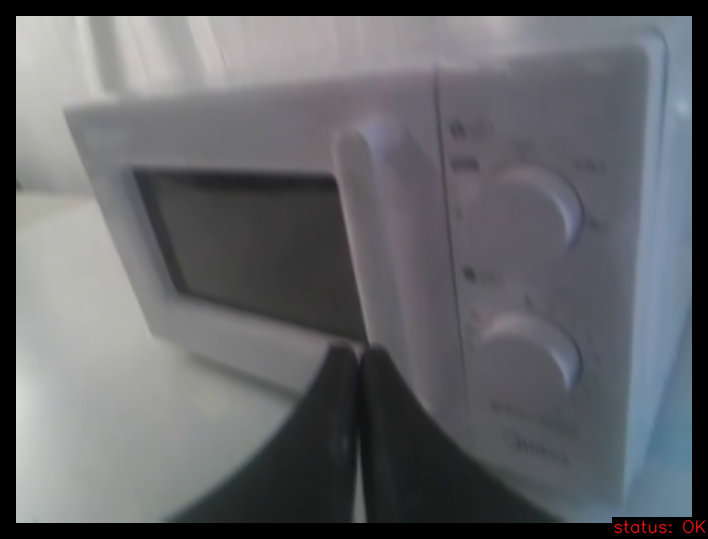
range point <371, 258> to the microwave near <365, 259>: 3 millimeters.
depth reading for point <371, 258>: 262 millimeters.
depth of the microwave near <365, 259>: 264 millimeters.
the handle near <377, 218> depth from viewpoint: 249 millimeters.
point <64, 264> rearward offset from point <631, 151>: 595 millimeters.
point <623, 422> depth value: 240 millimeters.
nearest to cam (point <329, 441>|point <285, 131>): Point <329, 441>.
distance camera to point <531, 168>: 210 millimeters.
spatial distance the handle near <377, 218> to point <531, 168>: 74 millimeters.
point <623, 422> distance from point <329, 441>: 212 millimeters.
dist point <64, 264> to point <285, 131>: 645 millimeters.
